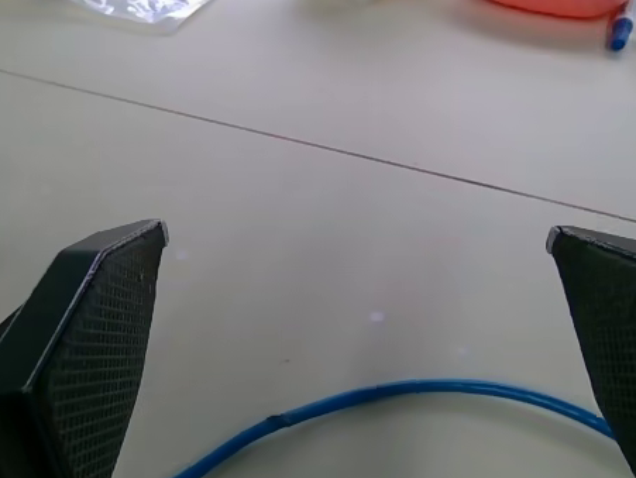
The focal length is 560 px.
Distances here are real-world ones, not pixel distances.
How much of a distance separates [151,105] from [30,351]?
30.6 centimetres

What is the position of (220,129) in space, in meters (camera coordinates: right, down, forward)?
(-0.057, -0.064, 0.319)

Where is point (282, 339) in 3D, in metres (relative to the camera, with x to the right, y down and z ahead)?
(-0.013, 0.037, 0.205)

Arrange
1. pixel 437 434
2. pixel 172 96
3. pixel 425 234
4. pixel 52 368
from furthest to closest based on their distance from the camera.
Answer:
pixel 172 96 → pixel 425 234 → pixel 437 434 → pixel 52 368

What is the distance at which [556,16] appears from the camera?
42.4 centimetres

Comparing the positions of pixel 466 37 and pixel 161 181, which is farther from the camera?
pixel 466 37

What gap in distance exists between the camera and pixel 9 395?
55mm

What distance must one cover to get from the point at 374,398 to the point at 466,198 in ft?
0.40

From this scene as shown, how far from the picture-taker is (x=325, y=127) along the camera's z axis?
31.6 centimetres

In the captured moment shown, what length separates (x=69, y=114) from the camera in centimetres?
33.2

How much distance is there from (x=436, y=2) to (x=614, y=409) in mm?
429

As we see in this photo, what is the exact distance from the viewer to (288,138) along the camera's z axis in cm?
31.1

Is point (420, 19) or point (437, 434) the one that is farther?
point (420, 19)

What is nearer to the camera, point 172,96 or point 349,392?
point 349,392

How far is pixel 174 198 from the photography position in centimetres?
27.4

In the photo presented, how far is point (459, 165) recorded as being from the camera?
291mm

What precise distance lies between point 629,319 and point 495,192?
20.2 centimetres

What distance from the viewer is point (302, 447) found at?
17.8 cm

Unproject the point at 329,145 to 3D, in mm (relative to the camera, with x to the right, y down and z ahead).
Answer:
(6, -51, 303)

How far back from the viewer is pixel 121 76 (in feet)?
1.20

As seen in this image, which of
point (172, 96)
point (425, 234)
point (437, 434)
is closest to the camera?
point (437, 434)

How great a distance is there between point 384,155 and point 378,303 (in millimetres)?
104

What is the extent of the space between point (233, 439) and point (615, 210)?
20.3 cm
